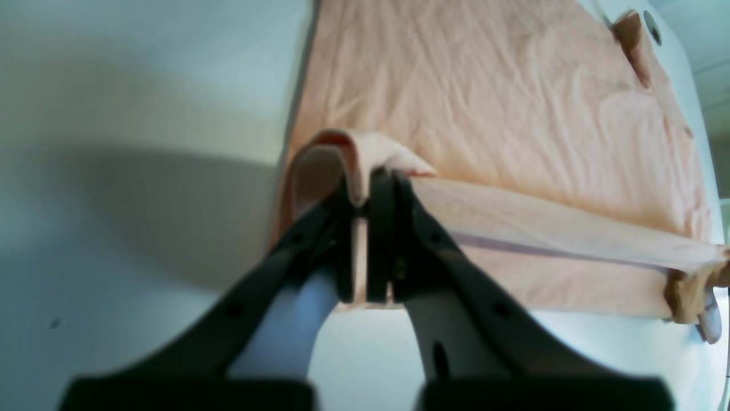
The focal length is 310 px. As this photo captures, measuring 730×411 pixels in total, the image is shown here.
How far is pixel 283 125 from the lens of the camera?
0.553ft

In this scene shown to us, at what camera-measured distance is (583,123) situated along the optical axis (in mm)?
315

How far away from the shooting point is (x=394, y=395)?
17.5cm

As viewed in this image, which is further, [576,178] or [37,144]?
[576,178]

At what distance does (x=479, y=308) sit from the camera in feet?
0.210

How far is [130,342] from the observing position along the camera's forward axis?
0.125 metres

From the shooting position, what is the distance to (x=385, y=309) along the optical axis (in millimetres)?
181

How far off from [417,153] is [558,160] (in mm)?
162

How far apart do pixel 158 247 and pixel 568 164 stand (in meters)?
0.329

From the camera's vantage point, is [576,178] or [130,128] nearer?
[130,128]

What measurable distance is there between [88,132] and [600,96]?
436 mm

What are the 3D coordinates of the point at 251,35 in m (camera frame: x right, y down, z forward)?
(-0.066, -0.095, 0.169)

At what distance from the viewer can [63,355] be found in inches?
4.53

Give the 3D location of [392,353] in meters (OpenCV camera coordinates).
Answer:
(0.012, 0.084, 0.180)

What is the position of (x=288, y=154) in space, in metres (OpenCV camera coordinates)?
(-0.044, -0.029, 0.167)

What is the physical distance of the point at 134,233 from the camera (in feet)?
0.437

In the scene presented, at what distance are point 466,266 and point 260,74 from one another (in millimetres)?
151

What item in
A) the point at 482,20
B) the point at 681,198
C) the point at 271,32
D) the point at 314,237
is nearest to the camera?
the point at 314,237

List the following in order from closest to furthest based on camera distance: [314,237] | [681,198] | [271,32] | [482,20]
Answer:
[314,237] < [271,32] < [482,20] < [681,198]

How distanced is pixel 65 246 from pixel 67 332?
33mm

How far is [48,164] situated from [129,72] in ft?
0.170

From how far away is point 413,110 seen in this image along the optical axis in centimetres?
21.3

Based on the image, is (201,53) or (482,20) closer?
(201,53)
